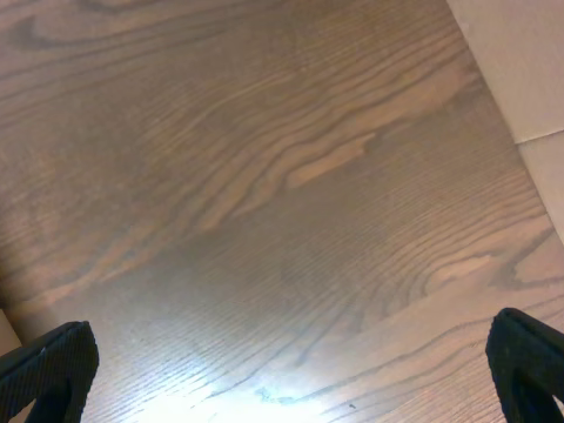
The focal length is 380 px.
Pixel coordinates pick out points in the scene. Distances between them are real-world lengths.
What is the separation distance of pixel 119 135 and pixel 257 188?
16.0 centimetres

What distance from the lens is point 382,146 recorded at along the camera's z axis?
442mm

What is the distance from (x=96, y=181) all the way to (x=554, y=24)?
18.95 inches

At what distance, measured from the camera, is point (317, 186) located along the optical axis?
43.1cm

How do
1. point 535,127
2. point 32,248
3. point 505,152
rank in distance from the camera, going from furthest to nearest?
point 505,152, point 535,127, point 32,248

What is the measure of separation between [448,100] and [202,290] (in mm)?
360

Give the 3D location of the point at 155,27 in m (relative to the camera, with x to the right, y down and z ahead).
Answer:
(-0.139, -0.203, 0.415)

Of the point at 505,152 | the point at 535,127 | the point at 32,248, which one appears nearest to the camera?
the point at 32,248

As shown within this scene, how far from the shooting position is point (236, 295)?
41.7cm

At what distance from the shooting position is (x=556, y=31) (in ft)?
1.190

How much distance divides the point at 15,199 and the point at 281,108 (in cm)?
29.8

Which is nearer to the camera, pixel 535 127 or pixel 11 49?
pixel 11 49

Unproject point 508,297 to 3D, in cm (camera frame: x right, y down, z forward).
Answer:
(27.0, 10.3, 45.6)

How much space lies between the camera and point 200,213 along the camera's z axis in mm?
414

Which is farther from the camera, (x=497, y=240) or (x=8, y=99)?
(x=497, y=240)

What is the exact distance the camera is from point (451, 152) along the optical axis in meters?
0.452

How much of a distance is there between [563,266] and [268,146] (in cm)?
38.7

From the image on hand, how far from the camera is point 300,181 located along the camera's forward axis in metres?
0.429

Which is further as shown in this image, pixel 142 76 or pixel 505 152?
pixel 505 152

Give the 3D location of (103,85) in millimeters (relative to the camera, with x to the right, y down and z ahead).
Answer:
(-192, -136, 406)

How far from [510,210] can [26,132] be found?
1.821ft

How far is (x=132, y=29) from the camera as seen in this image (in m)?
0.412

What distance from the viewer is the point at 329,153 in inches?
17.09
